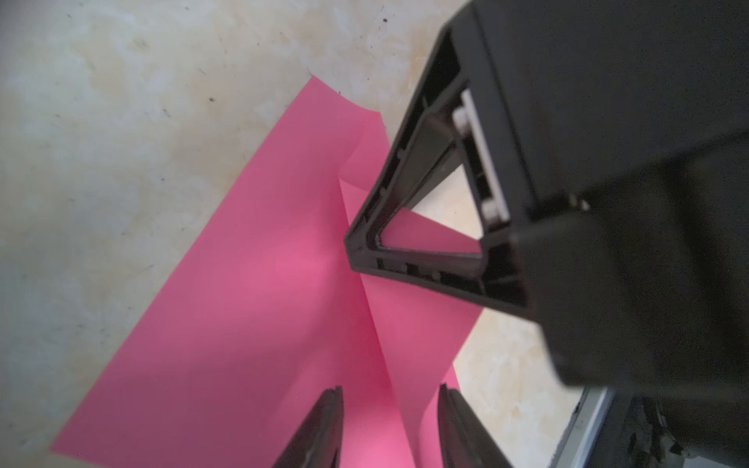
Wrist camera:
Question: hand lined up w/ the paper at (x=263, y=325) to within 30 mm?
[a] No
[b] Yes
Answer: [a] No

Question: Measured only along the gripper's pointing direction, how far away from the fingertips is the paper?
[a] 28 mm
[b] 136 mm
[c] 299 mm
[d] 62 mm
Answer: [a] 28 mm

